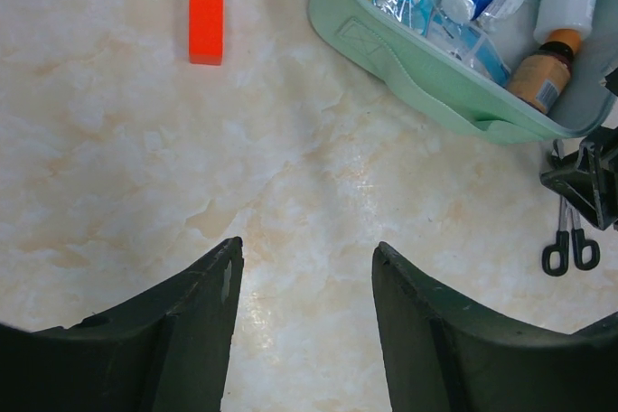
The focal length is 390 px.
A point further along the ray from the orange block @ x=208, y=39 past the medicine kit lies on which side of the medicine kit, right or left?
right

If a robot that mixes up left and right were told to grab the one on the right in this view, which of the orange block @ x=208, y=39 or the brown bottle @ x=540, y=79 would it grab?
the orange block

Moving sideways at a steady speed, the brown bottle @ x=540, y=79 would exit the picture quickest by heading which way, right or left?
right

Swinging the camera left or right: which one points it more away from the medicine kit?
left

